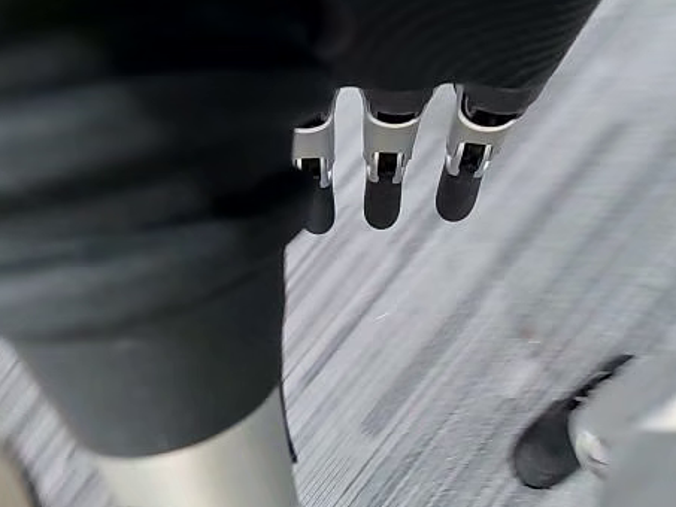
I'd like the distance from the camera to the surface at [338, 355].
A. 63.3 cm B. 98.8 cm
A
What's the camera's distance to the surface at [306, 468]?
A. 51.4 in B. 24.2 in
B
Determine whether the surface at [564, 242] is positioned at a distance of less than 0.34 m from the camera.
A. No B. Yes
A
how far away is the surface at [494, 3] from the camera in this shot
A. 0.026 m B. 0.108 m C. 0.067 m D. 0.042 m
C
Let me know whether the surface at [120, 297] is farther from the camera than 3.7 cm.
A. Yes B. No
A
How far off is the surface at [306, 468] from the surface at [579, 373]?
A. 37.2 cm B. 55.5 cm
A
